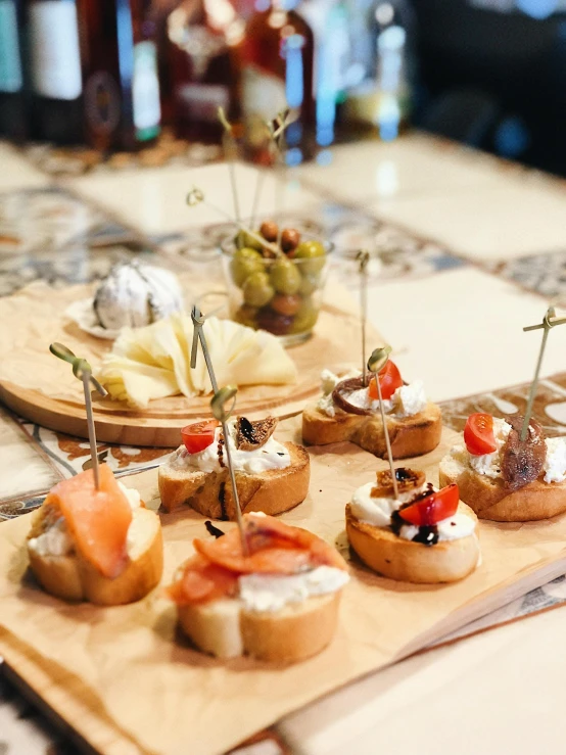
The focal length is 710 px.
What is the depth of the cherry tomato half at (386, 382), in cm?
37.4
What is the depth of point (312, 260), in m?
0.47
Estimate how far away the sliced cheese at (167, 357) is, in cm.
41.5
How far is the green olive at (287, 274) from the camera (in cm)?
46.1
